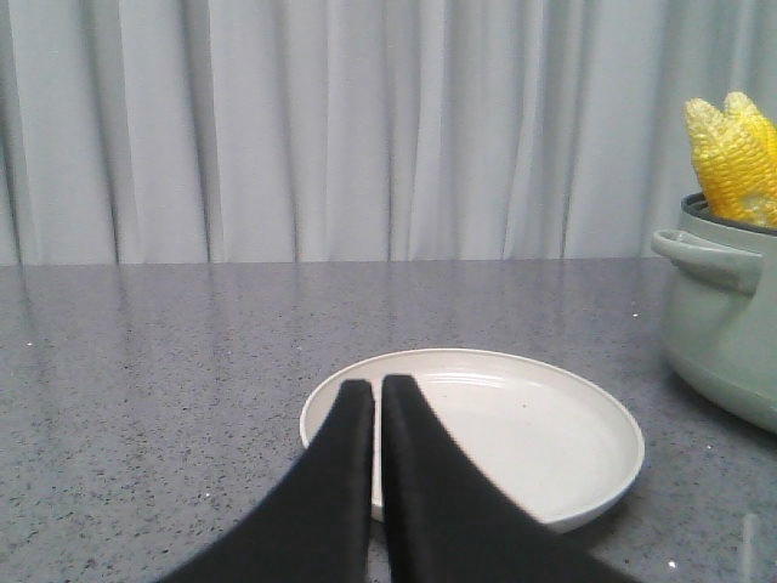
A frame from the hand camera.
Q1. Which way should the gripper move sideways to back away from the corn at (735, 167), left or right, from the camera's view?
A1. Left.

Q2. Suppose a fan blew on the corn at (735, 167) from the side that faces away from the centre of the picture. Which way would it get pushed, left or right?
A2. Left.

